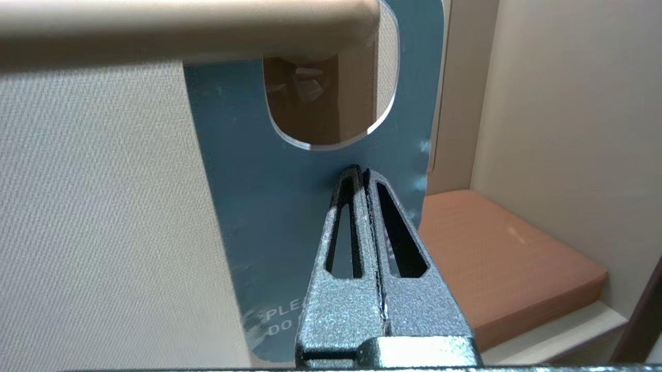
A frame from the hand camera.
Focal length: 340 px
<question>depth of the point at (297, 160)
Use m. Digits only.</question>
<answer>0.119</answer>
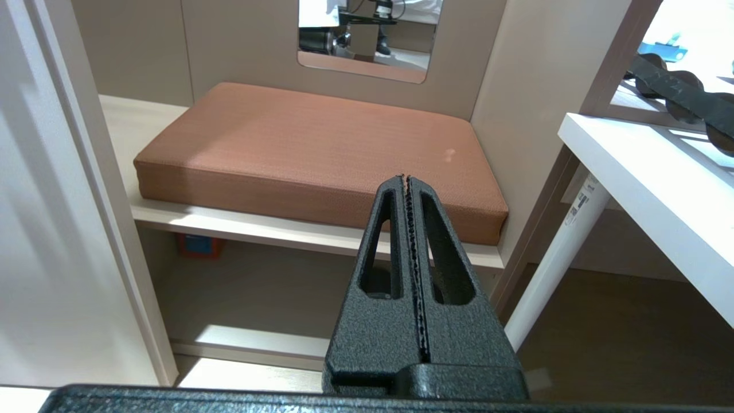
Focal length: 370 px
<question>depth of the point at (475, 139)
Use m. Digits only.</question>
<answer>0.908</answer>
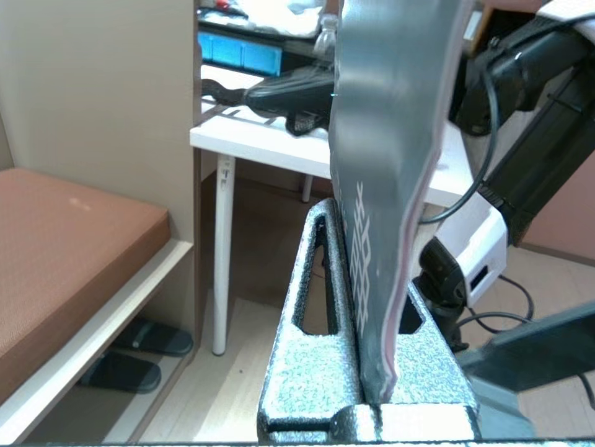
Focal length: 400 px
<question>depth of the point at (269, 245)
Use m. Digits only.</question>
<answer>1.730</answer>
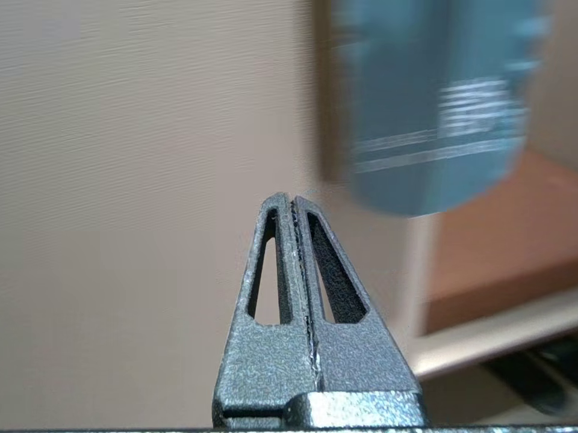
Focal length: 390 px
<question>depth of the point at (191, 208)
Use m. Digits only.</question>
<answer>0.242</answer>
